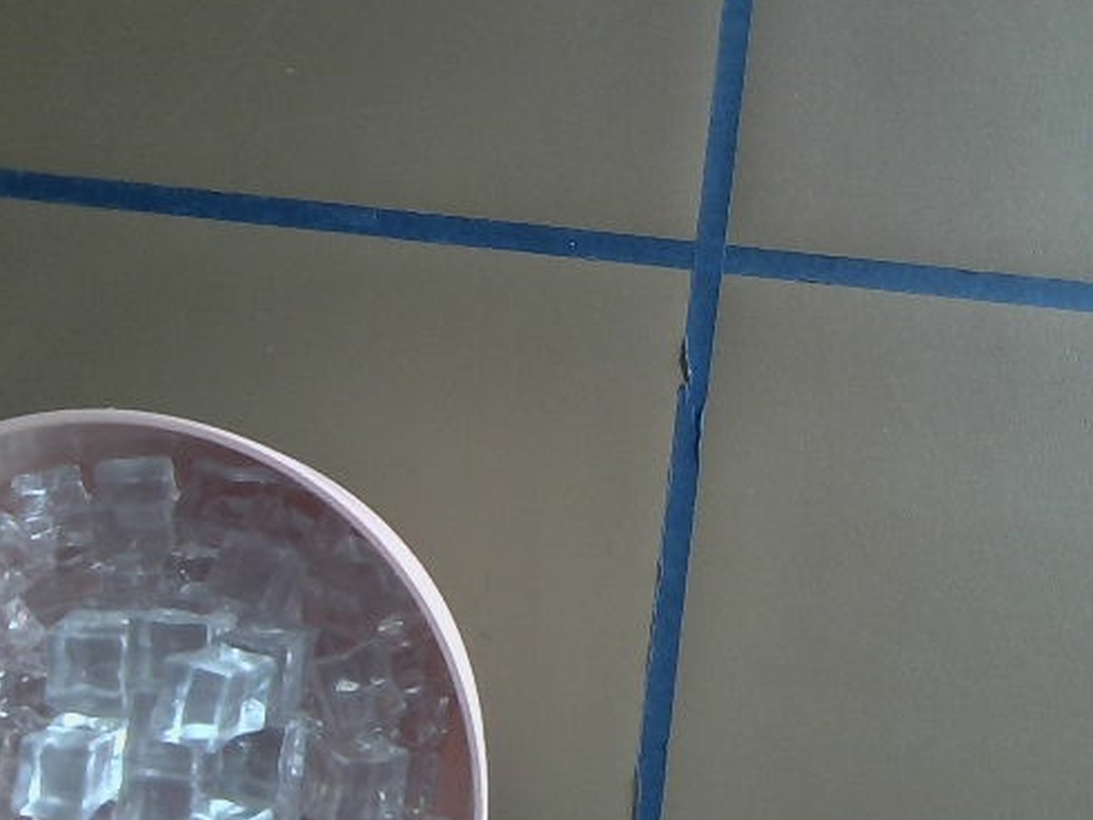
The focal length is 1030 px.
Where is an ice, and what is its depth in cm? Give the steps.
Position in the image: (214, 691)
Opposite edges: (160, 686), (265, 706)
Apparent size = √((265 - 160)² + (706 - 686)²) = 107 px
Actual size ≈ 3.1 cm
Depth = focal length × actual size / apparent size = 1030 × 3.1 / 107 = 29.8 cm
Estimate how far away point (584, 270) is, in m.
0.358
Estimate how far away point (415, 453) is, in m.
0.359
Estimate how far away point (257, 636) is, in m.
0.307
